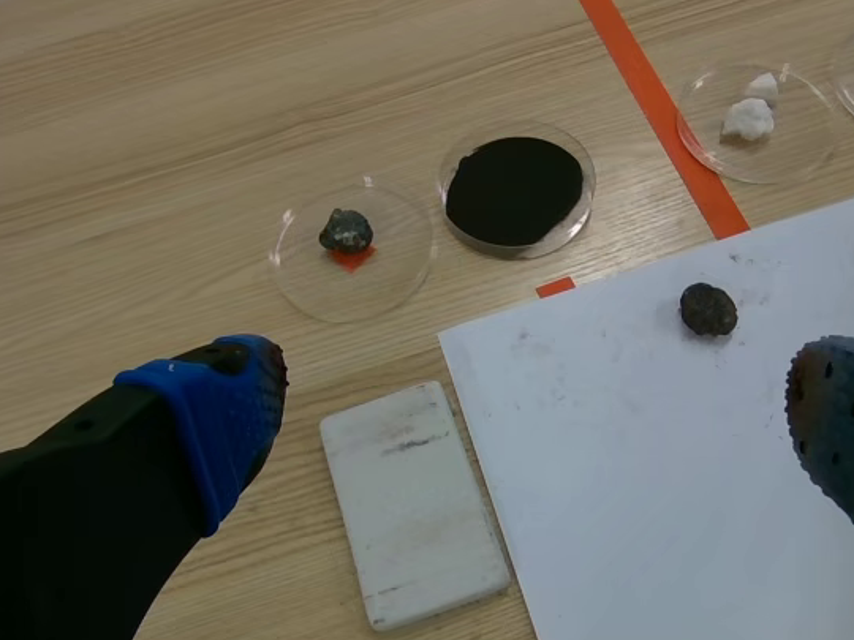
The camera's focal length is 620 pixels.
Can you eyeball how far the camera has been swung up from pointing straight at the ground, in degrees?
30 deg
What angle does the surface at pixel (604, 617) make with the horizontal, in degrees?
0 deg
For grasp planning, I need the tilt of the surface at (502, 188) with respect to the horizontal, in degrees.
1 deg
